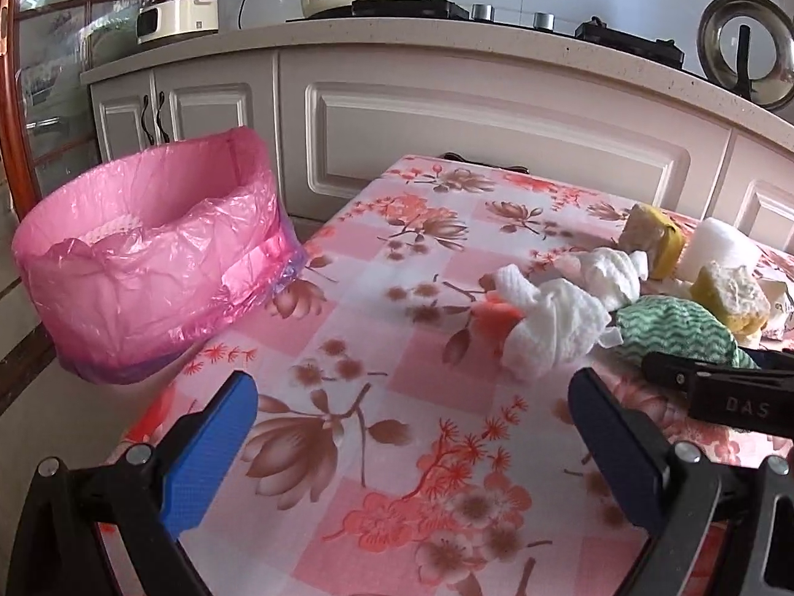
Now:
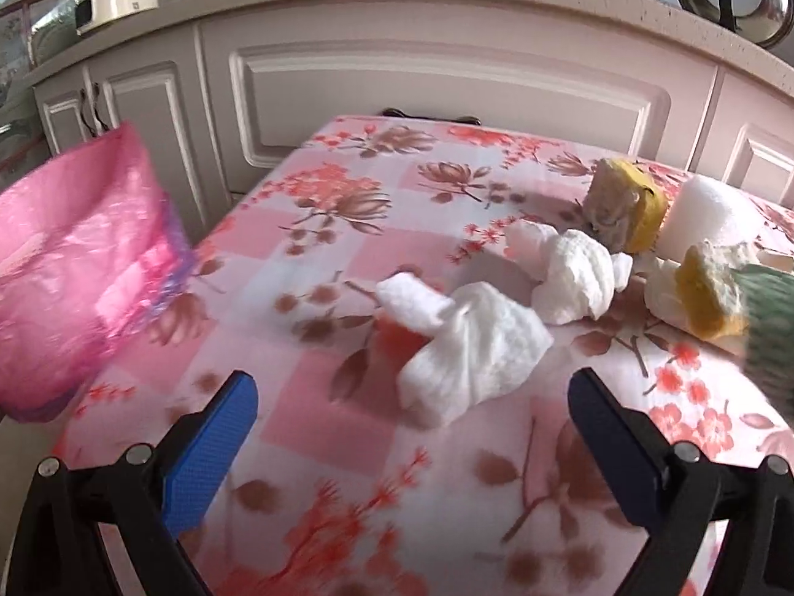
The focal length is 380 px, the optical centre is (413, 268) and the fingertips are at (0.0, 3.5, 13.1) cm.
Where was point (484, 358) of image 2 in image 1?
[566, 327]
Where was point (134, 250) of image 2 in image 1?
[260, 235]
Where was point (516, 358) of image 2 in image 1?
[587, 328]
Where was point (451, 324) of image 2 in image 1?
[543, 303]
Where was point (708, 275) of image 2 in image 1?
[715, 286]
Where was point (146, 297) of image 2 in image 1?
[270, 276]
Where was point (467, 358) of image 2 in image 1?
[555, 326]
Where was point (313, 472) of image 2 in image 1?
[435, 414]
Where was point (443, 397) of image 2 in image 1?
[539, 353]
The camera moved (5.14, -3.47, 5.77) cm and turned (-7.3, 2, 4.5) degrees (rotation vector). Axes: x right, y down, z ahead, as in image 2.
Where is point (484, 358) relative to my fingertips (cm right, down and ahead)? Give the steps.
Same point in image 1: (566, 327)
Lens distortion: small
Without the rotation = (566, 327) rotated by (7.3, -2, -4.5) degrees = (552, 266)
Parallax in y = 266 - 358 = -92 px
Pixels from centre = 266 - 268 = -2 px
Depth = (focal length * move down - pixels from centre * move ahead) / parallax = (380 * (-3.47) - (-2) * 5.77) / (-92) = (-1318.6 - (-11.54)) / (-92) = -1307.06 / (-92) = 14.2 cm
Right of the camera: about 2.8 cm
Down from the camera: about 3.5 cm
From the fingertips = (right, down, depth) - fingertips = (2.8, 3.5, 14.2) - (0.0, 3.5, 13.1) = (2.8, 0.0, 1.1) cm
Between the fingers? maybe
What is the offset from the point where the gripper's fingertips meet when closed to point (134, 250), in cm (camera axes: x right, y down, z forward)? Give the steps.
Same point in image 1: (260, 235)
Lens distortion: too large to triangulate
Depth: about 18.6 cm
Right of the camera: about -17.1 cm
Down from the camera: about -1.1 cm
From the fingertips = (right, down, depth) - fingertips = (-17.1, -1.1, 18.6) - (0.0, 3.5, 13.1) = (-17.1, -4.6, 5.5) cm
Between the fingers? no
